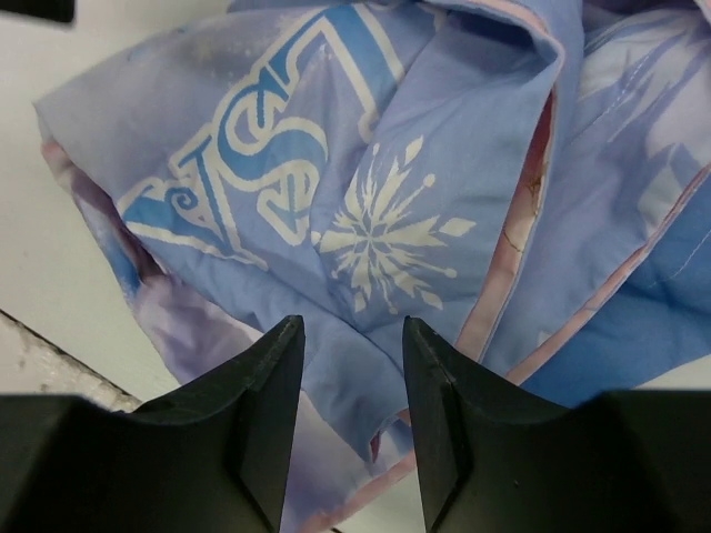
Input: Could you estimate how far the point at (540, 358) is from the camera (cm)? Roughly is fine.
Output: Roughly 17 cm.
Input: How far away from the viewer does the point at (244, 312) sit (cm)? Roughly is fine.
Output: Roughly 18 cm.
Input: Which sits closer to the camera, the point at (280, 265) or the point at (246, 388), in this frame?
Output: The point at (246, 388).
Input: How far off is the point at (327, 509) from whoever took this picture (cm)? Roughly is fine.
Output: Roughly 21 cm.
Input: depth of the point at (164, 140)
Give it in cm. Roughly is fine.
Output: Roughly 22 cm.
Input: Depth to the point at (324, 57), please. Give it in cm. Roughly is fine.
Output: Roughly 19 cm.
